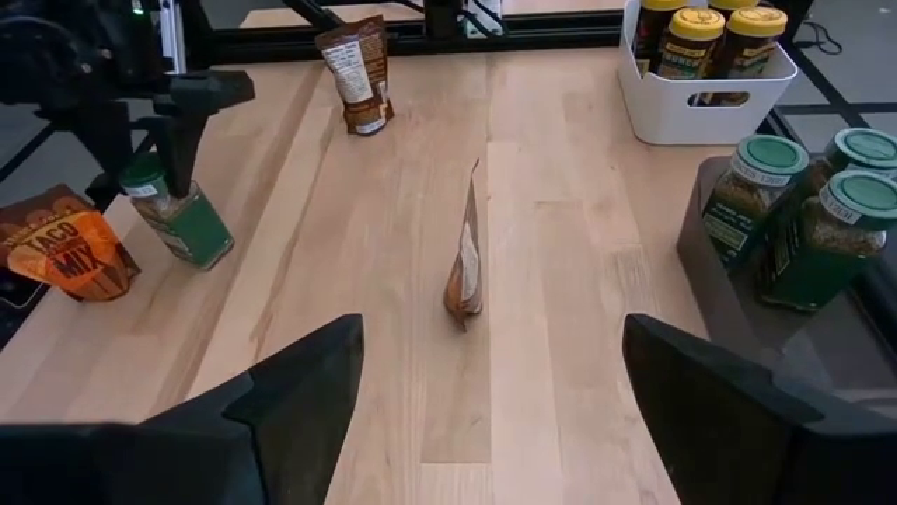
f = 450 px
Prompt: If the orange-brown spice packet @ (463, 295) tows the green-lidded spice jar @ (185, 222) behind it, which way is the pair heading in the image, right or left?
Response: right

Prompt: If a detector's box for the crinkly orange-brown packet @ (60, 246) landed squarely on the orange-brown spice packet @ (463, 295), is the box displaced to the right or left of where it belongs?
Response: right

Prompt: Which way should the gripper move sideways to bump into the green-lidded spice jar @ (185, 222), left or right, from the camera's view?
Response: left

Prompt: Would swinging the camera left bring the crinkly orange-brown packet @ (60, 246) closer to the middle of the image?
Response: yes

